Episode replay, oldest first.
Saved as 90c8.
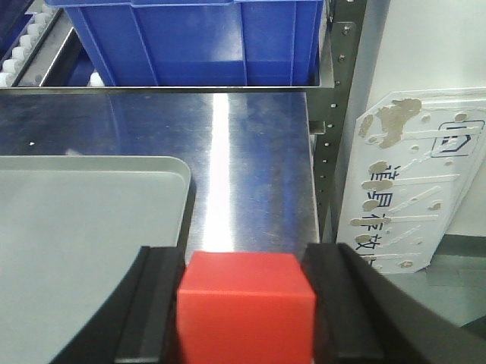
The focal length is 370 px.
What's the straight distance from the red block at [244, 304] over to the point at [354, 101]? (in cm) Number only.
84.6
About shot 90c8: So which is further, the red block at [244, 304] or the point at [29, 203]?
point at [29, 203]
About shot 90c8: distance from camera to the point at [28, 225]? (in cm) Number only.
36.2
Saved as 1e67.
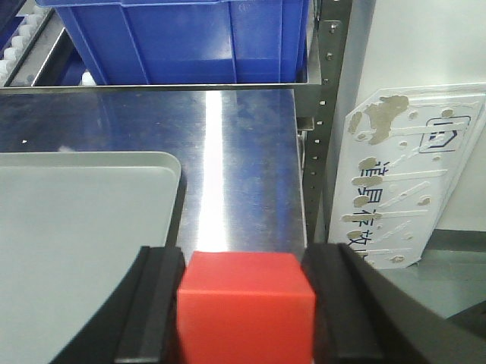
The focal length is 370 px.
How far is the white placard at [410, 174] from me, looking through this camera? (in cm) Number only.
93.4
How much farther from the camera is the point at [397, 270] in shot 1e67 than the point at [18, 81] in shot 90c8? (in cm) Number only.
67.5
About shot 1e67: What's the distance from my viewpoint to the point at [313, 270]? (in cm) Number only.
10.2
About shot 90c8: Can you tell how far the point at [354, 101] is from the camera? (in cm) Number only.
87.1
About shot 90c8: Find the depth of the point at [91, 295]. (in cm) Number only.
30.3
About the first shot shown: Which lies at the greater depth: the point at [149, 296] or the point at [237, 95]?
point at [237, 95]
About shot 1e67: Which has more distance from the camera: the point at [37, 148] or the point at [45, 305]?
point at [37, 148]
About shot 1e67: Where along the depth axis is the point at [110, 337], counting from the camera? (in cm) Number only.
7.5
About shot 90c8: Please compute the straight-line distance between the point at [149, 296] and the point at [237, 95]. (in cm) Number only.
43.6
